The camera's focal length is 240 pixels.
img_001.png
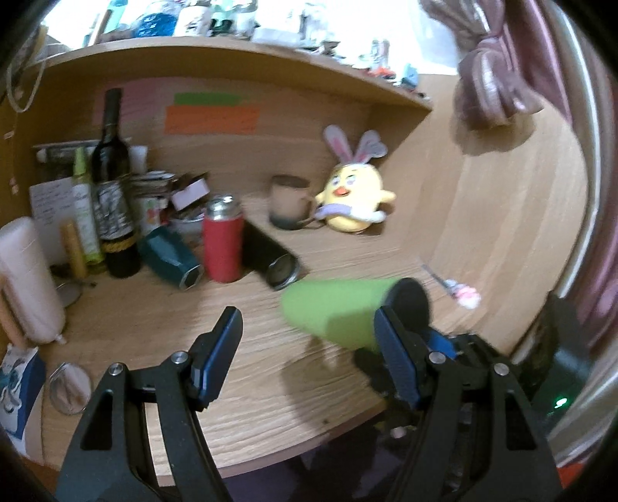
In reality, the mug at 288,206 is 4.0 inches wide.
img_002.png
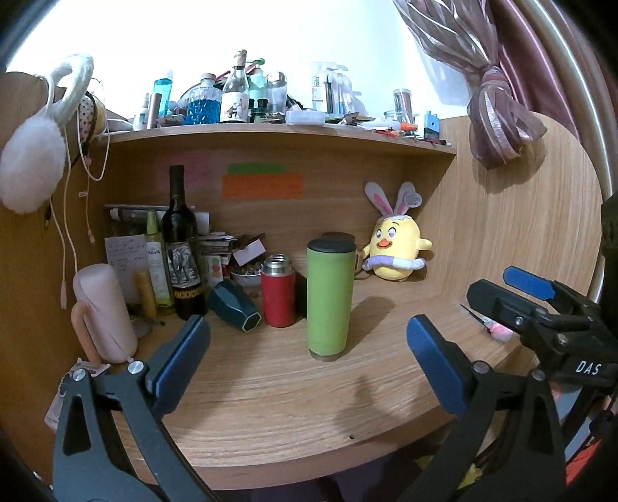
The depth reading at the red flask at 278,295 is 15.7 inches.
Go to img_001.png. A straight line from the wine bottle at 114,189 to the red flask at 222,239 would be 7.2 inches long.
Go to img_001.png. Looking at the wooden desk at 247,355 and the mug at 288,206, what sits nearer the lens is the wooden desk.
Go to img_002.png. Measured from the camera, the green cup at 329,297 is 11.9 inches away.
